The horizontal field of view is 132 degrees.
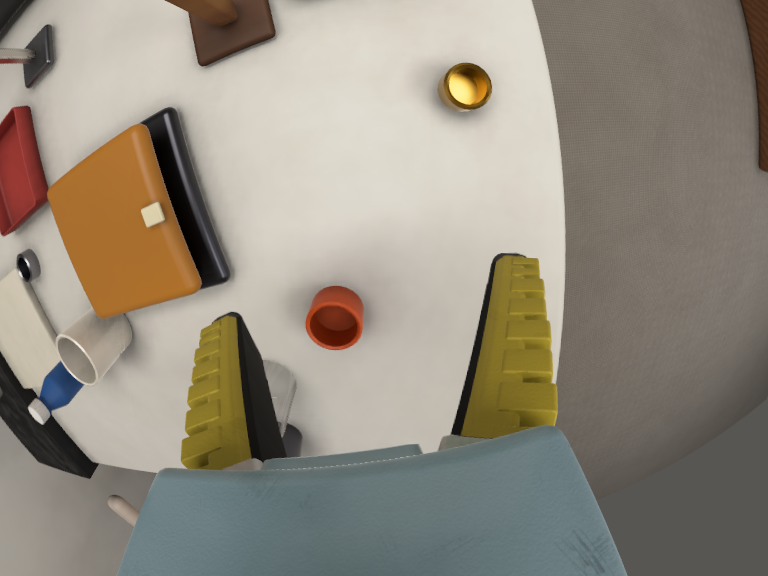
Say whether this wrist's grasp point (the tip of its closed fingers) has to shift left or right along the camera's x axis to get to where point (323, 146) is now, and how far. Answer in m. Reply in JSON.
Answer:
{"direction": "left", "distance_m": 0.040}

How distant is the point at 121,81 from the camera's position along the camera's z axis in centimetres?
19.9

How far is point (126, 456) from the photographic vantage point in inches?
18.01

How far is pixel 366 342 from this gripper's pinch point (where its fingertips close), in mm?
191

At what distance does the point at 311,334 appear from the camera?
0.285m

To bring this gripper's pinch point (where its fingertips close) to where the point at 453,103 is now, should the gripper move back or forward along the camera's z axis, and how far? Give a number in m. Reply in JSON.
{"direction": "forward", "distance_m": 0.066}

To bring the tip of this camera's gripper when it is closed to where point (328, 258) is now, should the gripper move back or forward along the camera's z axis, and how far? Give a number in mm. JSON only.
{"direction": "forward", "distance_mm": 146}

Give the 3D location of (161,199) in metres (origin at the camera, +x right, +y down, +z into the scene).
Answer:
(-0.170, -0.067, 0.208)

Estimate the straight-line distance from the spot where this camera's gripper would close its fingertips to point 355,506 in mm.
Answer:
101

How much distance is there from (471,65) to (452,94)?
1.29 inches

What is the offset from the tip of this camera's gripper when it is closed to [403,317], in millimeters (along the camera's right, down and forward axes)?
(26, 17, 174)

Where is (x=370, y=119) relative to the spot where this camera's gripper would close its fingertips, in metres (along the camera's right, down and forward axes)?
(-0.003, -0.141, 0.095)

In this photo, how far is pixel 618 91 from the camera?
2.656ft

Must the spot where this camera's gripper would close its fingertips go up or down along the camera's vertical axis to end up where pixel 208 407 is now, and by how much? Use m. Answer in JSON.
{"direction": "down", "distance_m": 0.023}

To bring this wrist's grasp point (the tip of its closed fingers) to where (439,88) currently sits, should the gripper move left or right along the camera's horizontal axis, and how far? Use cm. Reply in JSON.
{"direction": "right", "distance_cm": 4.9}

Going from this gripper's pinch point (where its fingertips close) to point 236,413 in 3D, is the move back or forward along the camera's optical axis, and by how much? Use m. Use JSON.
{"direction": "back", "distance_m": 0.061}

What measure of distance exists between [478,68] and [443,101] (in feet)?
0.129

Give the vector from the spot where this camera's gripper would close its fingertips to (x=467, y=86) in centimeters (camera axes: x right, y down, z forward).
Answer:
(7.2, -16.6, 7.9)

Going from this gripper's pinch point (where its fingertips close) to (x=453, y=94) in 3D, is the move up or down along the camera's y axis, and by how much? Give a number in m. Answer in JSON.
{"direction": "up", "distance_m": 0.159}

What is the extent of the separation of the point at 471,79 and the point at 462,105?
0.121ft
